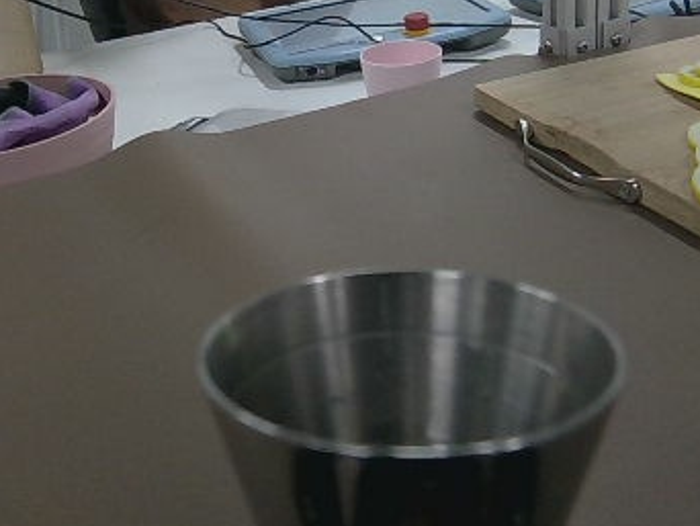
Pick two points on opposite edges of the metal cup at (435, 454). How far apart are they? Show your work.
Actual size ~ 4.3 cm
Endpoints: (230, 454), (590, 454)
Size in the image = 590 - 230 = 360 px
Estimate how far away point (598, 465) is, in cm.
34.0
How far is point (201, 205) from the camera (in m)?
0.564
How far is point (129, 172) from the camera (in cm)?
61.4
